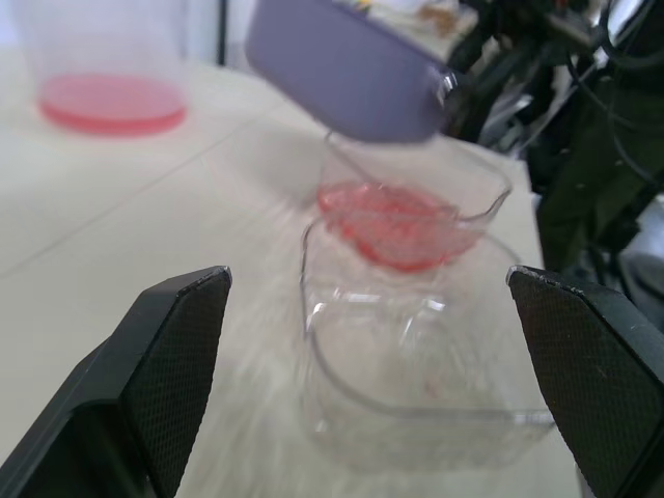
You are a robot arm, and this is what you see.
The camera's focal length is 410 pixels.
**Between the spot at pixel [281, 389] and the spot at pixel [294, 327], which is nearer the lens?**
The spot at pixel [281, 389]

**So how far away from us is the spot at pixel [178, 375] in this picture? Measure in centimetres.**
6.9 centimeters

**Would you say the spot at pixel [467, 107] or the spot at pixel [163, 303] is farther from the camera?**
The spot at pixel [467, 107]

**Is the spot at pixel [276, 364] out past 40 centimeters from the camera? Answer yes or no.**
No

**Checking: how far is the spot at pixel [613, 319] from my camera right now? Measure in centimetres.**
6.8 centimeters

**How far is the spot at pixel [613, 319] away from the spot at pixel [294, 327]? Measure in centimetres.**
23.0 centimeters

